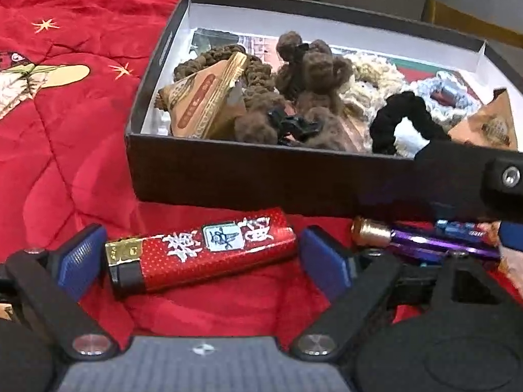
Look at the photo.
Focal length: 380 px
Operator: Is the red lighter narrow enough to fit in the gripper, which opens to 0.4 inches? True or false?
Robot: false
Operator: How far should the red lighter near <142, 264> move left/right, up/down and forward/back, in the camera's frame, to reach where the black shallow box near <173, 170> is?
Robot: 0.4 inches right, 1.3 inches up, 1.2 inches forward
